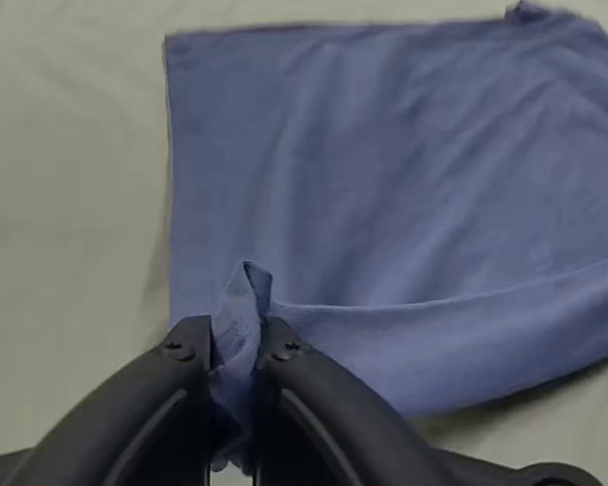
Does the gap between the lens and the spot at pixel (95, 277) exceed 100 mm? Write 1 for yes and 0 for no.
1
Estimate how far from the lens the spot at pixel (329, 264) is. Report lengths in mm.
266 mm
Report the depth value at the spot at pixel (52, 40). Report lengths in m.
0.422 m
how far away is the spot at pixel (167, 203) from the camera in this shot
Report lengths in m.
0.287 m
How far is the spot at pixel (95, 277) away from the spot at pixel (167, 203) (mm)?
73 mm
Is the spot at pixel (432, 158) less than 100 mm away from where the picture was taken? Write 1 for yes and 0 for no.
0
